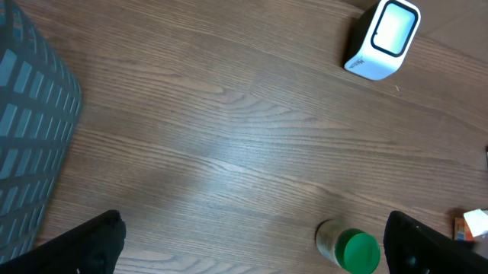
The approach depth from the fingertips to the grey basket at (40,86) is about 0.152 m.
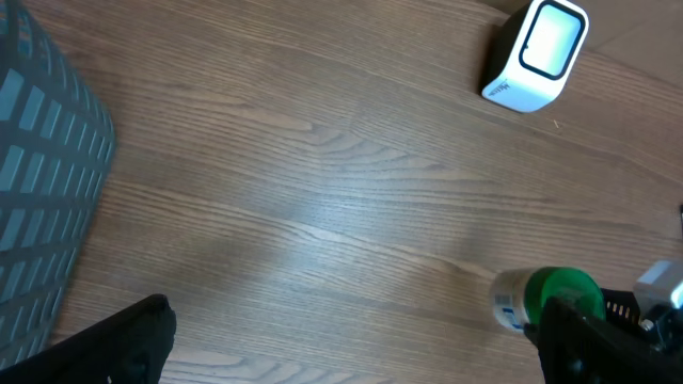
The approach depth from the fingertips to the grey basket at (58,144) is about 0.155 m.
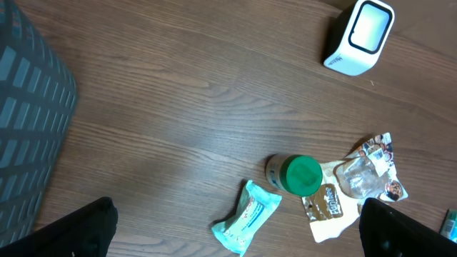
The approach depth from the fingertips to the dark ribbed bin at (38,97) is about 0.170 m.
